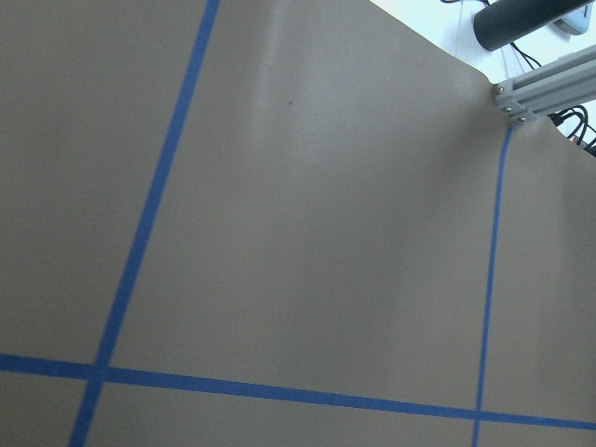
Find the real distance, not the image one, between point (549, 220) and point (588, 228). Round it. ~10 cm
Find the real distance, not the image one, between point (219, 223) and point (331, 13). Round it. ~24 cm
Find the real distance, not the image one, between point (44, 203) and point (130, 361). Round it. ~12 cm
